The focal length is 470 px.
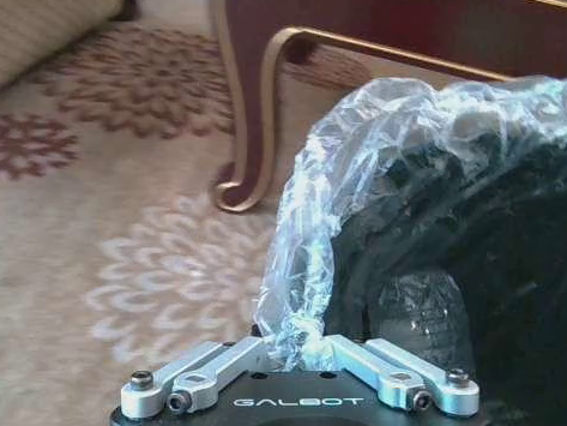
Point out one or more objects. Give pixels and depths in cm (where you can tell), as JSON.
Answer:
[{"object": "crinkled clear liner", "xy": [353, 168]}, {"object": "liner there", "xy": [295, 342]}, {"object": "curved table leg", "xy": [257, 108], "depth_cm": 67.3}]

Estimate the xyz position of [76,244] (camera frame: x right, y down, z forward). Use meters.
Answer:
(-0.301, 0.045, 0.668)

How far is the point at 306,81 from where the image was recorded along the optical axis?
1.265m

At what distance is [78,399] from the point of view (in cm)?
50.0

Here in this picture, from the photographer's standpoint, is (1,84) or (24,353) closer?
(24,353)

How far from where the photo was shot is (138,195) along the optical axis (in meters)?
0.780

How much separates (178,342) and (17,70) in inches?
26.39

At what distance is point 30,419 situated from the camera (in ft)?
1.547

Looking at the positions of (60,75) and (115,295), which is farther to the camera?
(60,75)

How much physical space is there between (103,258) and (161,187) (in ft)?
0.616

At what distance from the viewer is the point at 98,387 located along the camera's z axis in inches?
20.23

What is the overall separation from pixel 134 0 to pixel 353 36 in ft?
3.141

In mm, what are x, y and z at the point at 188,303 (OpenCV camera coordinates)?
(-128, 121, 629)

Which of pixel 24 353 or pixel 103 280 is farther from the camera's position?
pixel 103 280

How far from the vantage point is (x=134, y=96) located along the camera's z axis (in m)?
1.027

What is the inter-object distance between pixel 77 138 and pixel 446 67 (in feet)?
2.129

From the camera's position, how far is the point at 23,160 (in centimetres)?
78.8

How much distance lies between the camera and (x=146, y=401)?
13.0 cm
